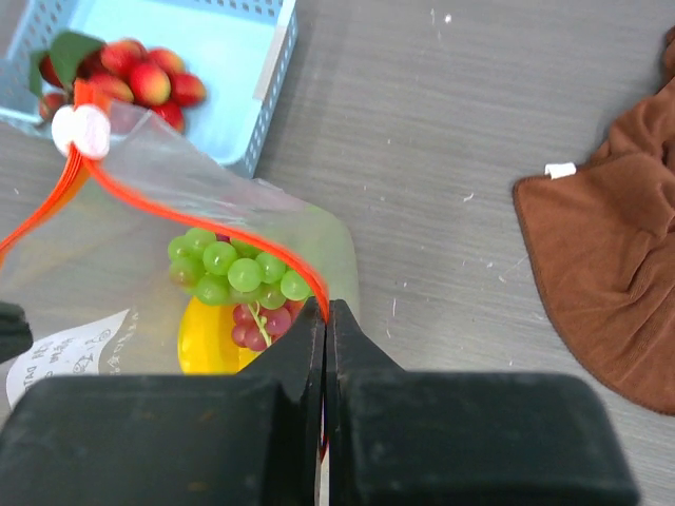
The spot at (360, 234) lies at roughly forty-three centimetres from the camera.
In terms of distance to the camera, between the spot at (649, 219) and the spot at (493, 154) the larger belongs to the spot at (493, 154).
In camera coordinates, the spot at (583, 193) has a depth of forty-two centimetres.
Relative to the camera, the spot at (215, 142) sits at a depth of forty-five centimetres.
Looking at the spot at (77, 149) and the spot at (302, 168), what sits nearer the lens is the spot at (77, 149).
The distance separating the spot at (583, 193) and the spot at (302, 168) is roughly twenty-nine centimetres.
